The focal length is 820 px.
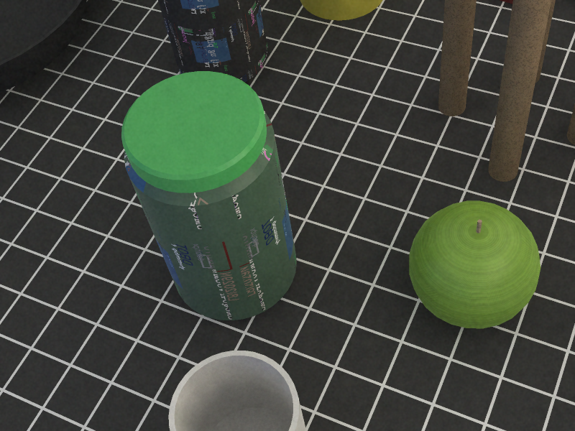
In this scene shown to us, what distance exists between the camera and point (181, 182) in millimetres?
420

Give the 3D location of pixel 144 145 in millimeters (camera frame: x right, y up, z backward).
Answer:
(-75, 37, -432)

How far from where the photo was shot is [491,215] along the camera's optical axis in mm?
483

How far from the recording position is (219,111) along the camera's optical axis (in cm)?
44.1

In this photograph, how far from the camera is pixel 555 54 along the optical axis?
0.647 metres

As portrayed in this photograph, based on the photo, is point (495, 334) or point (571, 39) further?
point (571, 39)

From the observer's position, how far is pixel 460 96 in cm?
60.6

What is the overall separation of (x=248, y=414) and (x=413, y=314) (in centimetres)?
12.3

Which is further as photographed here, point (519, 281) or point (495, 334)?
point (495, 334)

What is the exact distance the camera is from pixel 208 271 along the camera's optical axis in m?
0.485

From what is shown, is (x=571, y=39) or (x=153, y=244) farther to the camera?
(x=571, y=39)

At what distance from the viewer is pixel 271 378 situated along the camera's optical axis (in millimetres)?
454

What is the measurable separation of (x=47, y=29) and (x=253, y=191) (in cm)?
37.3

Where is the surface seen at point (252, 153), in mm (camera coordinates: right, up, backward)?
(-18, 32, -429)

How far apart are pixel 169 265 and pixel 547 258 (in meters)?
0.246

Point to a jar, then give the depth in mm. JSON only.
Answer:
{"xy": [212, 192], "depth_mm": 430}

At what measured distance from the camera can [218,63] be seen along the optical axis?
634mm

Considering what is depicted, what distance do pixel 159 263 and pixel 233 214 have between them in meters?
0.146
